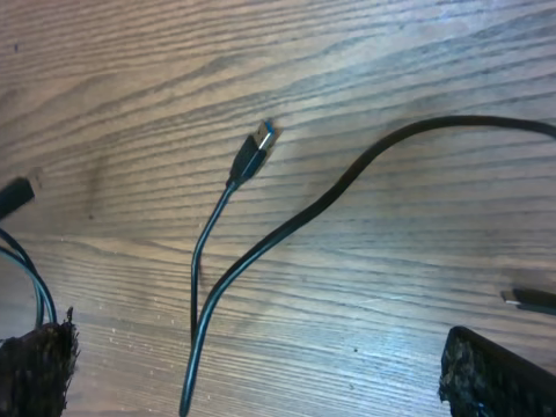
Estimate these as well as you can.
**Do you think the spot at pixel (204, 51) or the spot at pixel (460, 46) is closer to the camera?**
The spot at pixel (460, 46) is the nearer one.

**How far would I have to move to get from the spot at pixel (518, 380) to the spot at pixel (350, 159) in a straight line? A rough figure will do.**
Best guess: 16 cm.

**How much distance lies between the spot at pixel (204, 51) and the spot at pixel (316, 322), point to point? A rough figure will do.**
Roughly 19 cm.

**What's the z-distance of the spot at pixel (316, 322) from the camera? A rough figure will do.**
About 25 cm.

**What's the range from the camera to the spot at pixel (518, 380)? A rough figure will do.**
It's 7 cm away.

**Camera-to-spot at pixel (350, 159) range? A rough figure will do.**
The depth is 21 cm.

